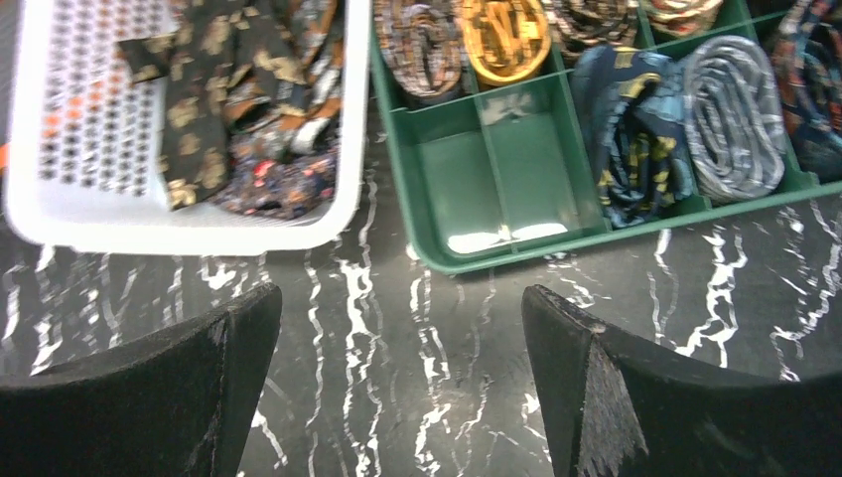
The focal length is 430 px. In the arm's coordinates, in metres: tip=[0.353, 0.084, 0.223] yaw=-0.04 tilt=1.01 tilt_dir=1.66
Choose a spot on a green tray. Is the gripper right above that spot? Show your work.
Green tray: pixel (516, 170)
Spot straight below the gripper: (457, 295)
Error right in the picture ≈ 0.050 m
Error up in the picture ≈ 0.101 m
Picture right, in the arm's axes = (cos(yaw), sin(yaw)) = (cos(-0.04), sin(-0.04)) = (0.999, -0.040)
Picture up, in the arm's axes = (-sin(yaw), cos(yaw)) = (0.040, 0.999)
Move = error right × picture right + error up × picture up = 0.050 × (0.999, -0.040) + 0.101 × (0.040, 0.999) = (0.054, 0.099) m
Target = tip + move = (0.353, 0.084) + (0.054, 0.099) = (0.407, 0.183) m
Length of the move = √(0.054² + 0.099²) = 0.113 m
Lined up (within 0.02 m)? 0.113 ≥ 0.02, so no
